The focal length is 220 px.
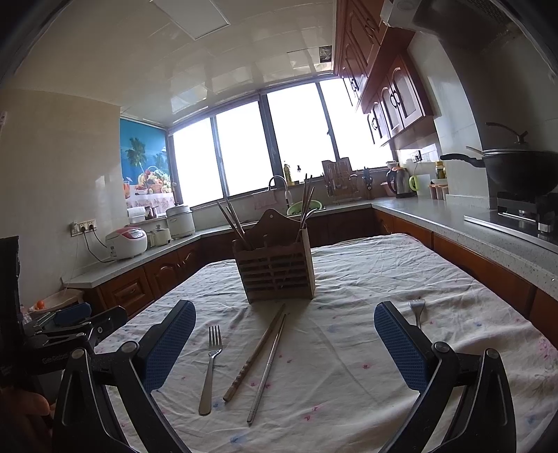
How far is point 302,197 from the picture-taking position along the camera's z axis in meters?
2.075

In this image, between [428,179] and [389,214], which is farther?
[428,179]

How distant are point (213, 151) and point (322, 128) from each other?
4.305 feet

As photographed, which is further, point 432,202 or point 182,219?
point 182,219

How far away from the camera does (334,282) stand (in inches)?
18.18

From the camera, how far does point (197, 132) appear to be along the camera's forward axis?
2.369m

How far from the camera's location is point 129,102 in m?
1.390

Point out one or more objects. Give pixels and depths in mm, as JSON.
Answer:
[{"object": "metal fork", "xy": [211, 365], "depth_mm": 253}, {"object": "wooden utensil holder", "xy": [277, 266], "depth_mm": 417}, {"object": "metal chopstick", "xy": [268, 365], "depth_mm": 243}, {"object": "wooden chopstick", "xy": [256, 352], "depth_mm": 273}]

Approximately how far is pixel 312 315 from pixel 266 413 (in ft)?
0.666

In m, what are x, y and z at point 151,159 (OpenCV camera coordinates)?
(-1.559, -0.943, 2.065)

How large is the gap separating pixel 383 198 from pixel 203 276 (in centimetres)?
162.7

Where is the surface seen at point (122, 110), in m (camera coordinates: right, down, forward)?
(-1.686, -1.348, 1.469)

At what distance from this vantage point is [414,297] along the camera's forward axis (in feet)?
1.012

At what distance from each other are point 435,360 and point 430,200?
127.2 cm

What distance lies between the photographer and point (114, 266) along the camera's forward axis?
1027 millimetres

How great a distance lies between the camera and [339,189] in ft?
6.089

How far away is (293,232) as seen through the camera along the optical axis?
0.450 metres

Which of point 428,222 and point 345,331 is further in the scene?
point 428,222
